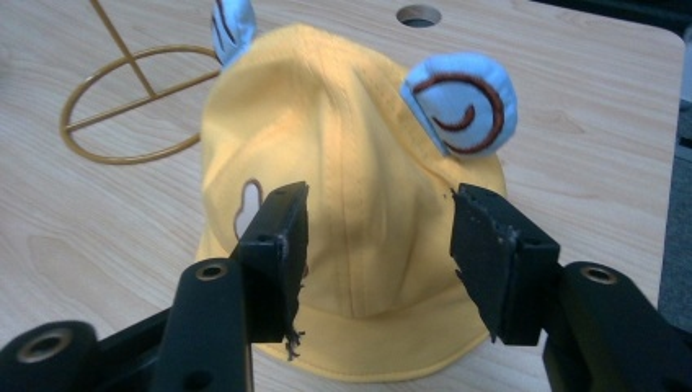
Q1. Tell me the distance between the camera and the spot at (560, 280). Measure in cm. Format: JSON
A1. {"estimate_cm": 7.0}

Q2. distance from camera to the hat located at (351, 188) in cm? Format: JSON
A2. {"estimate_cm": 12.4}

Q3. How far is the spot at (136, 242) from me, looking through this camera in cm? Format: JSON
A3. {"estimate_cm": 24.3}

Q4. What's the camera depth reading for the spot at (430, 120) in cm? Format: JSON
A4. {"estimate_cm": 13.3}

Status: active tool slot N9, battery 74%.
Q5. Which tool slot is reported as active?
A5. Slot N9

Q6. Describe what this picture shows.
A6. A yellow hat with blue ear-like pieces sits on a wooden-looking table between two black gripper fingers, with a gold-coloured wire ring stand beside it.

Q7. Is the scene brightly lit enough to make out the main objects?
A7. Yes, the lighting is good enough to see the main objects clearly.

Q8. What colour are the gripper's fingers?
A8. The gripper's fingers are black.

